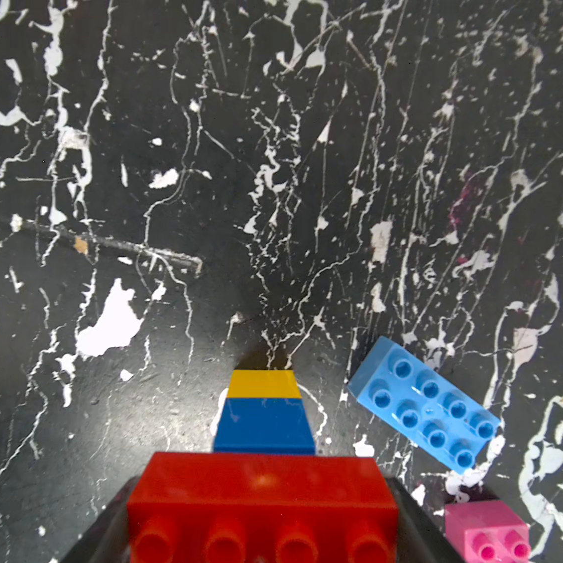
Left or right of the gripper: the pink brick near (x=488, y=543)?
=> Right.
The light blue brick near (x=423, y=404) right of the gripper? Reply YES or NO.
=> YES.
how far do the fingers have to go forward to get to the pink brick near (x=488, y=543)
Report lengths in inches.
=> Around 1.3 in.
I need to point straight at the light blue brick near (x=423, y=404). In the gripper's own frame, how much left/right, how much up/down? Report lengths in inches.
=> Right by 2.9 in; down by 0.9 in.
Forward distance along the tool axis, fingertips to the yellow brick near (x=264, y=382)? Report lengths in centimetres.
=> Around 6.3 cm.
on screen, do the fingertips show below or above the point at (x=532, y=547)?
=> Above.
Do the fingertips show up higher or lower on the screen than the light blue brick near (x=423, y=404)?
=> Lower.
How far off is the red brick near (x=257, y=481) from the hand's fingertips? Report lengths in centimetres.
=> Around 1.4 cm.
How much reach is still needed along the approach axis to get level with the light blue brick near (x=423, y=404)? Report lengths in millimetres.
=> Around 60 mm.
